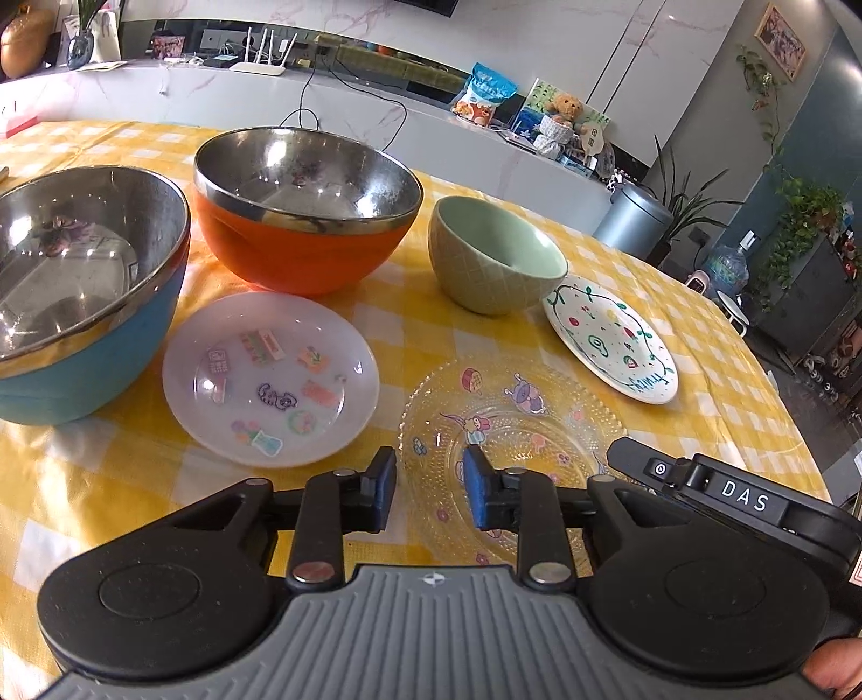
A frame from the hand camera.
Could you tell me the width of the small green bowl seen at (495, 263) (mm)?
Around 79 mm, I'd say.

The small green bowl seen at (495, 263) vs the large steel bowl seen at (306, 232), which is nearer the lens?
That would be the large steel bowl.

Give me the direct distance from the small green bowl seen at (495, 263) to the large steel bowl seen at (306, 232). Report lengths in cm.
About 10.1 cm.

